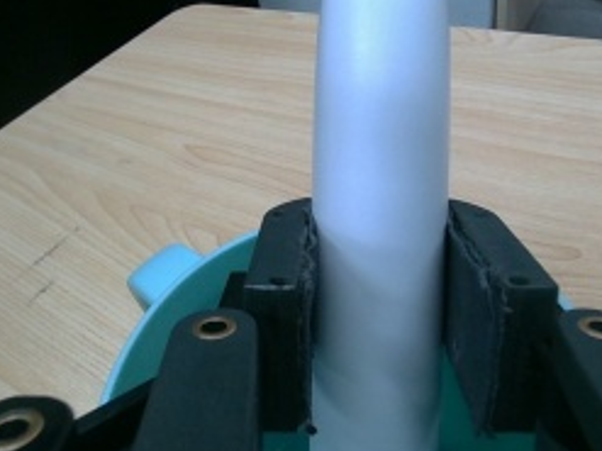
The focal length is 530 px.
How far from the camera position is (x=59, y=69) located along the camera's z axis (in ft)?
3.577

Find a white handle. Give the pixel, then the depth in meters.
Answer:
[381,162], 0.085 meters

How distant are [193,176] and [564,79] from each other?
22.7 centimetres

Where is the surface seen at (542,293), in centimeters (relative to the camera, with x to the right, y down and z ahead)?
(3.3, 0.9, 7.0)

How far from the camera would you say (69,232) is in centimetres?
29.7

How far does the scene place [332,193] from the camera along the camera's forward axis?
8.9 centimetres

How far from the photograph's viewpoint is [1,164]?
361 mm

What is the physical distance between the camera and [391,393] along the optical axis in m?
0.089

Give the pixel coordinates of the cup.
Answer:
[181,308]

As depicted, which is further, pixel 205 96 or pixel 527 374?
pixel 205 96

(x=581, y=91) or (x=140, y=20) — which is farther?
(x=140, y=20)

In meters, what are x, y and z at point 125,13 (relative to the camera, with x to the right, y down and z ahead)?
(-0.386, -0.469, 1.175)

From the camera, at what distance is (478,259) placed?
0.080 meters

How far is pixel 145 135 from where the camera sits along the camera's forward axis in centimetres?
35.1

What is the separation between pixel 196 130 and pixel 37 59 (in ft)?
2.855

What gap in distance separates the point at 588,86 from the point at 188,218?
240mm

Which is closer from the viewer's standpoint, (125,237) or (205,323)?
(205,323)

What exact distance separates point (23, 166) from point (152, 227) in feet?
0.421

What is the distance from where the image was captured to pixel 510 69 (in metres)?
0.324
